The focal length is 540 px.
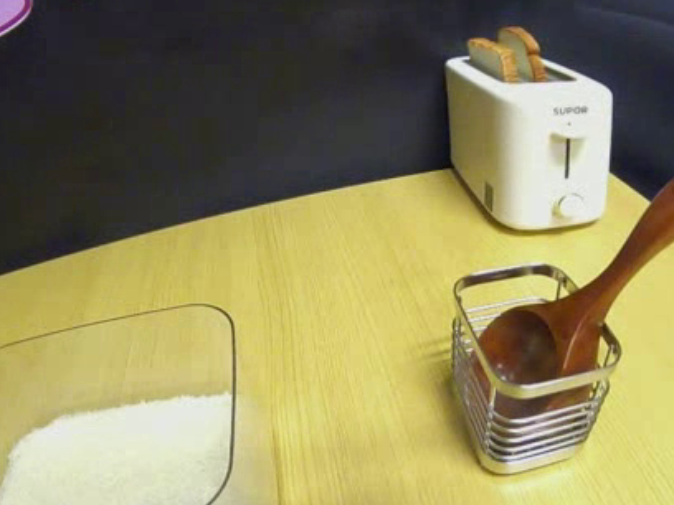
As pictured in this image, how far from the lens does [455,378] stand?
1.136ft

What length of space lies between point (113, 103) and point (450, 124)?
15.24 inches

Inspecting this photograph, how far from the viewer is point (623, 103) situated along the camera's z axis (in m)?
0.602

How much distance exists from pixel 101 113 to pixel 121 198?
0.432 ft

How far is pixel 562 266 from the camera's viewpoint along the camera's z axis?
0.480m

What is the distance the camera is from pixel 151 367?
0.338 m

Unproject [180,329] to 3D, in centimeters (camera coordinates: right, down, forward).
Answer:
(-9.8, 5.3, 32.1)

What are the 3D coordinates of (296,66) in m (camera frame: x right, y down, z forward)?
(-0.040, -0.225, 0.535)

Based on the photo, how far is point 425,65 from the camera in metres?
0.572

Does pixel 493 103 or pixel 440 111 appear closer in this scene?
pixel 493 103

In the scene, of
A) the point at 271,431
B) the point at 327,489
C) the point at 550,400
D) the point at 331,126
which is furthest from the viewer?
the point at 331,126

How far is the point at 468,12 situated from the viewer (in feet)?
1.736

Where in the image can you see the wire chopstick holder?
(534, 406)

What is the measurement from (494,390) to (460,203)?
14.89 inches

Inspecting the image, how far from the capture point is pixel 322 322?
1.523 feet

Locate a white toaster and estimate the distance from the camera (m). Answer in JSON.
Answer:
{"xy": [529, 132], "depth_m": 0.453}

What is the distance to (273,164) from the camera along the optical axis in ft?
2.030

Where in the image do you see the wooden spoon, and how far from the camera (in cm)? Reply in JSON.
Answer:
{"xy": [640, 246], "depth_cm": 22.4}

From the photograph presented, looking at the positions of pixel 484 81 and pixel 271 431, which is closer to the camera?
pixel 271 431

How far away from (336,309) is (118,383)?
0.683ft
